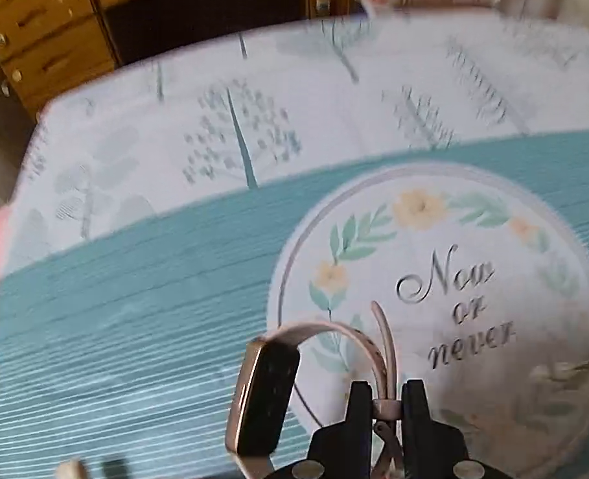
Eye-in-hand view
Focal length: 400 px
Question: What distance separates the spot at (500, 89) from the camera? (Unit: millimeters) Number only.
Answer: 296

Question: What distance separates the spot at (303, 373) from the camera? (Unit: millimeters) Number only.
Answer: 195

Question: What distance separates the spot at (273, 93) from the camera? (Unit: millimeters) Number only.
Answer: 312

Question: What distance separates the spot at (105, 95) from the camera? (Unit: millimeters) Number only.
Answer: 353

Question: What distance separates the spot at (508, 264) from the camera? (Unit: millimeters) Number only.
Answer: 211

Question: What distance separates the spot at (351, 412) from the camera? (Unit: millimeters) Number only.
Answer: 99

